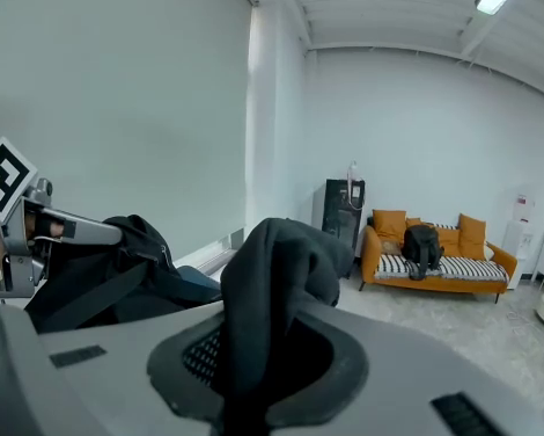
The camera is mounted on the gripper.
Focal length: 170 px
Question: Depth estimate for the spot at 410,246, please. (in m) Roughly is fine.
Answer: Maybe 1.3 metres.

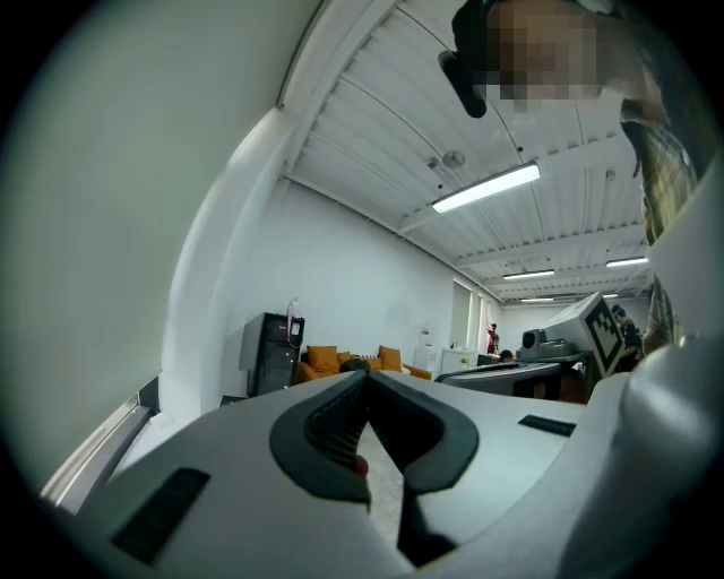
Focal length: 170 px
Question: Depth estimate for the spot at 361,304, please. (in m) Roughly is fine.
Answer: Maybe 2.3 metres.

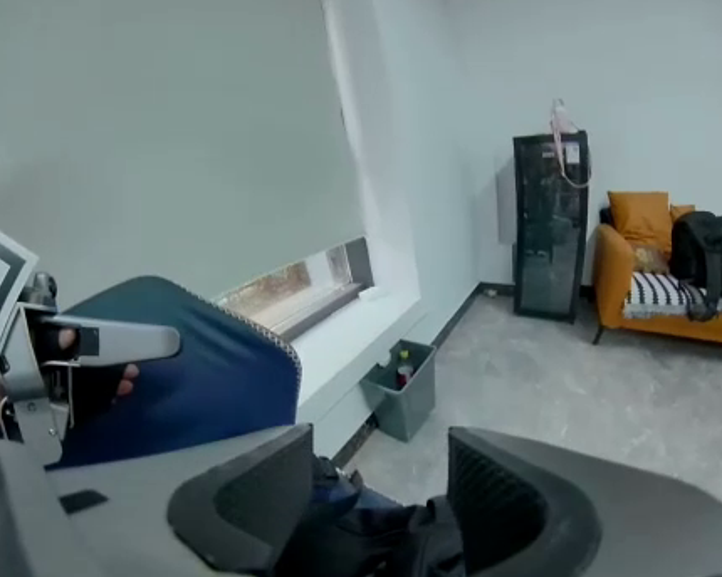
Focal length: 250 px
Question: Depth estimate for the spot at 539,153, please. (in m) Roughly is fine.
Answer: Maybe 1.0 metres.

